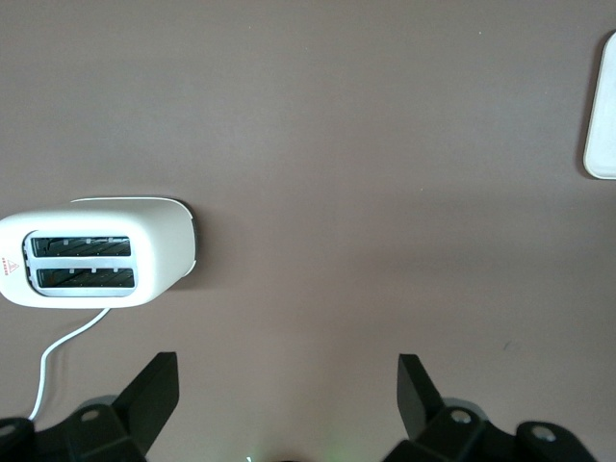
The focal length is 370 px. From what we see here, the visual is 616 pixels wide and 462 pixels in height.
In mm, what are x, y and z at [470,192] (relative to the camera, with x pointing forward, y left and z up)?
(597, -256, 69)

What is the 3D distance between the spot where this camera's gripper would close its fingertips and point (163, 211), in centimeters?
44.3

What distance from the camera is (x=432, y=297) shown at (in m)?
0.634

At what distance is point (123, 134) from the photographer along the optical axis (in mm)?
592

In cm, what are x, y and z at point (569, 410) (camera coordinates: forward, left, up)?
(67.1, -46.9, -31.8)

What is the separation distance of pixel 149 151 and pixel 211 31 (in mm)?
208

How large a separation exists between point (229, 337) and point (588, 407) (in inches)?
25.92

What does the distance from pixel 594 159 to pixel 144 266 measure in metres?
0.676

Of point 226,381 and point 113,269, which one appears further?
point 226,381

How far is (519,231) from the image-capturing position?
607 millimetres

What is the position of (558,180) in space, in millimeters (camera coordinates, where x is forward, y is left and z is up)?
(589, -395, 87)

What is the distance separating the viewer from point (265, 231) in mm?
619

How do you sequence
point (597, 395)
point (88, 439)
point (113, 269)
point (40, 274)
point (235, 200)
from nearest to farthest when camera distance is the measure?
1. point (88, 439)
2. point (40, 274)
3. point (113, 269)
4. point (235, 200)
5. point (597, 395)

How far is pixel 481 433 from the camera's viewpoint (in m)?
0.099

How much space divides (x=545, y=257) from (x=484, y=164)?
190mm

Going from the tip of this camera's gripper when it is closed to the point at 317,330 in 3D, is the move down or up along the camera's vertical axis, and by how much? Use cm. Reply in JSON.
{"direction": "down", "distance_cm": 10.4}

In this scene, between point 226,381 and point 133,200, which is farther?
point 226,381

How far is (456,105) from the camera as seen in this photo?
22.46 inches

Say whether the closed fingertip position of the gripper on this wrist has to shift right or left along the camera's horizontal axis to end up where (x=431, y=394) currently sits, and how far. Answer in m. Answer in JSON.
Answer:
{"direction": "right", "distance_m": 0.049}

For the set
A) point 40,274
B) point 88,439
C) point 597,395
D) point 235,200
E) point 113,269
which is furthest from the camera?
point 597,395

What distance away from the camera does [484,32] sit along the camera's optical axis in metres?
0.548

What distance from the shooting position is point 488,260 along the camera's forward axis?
0.619m

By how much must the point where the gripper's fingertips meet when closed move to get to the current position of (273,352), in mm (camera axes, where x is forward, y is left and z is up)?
(498, 56, -147)

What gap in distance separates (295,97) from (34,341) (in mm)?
634

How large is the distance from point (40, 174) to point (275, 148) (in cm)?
39.1

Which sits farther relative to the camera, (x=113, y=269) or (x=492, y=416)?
(x=492, y=416)

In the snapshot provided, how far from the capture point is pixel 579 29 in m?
0.545
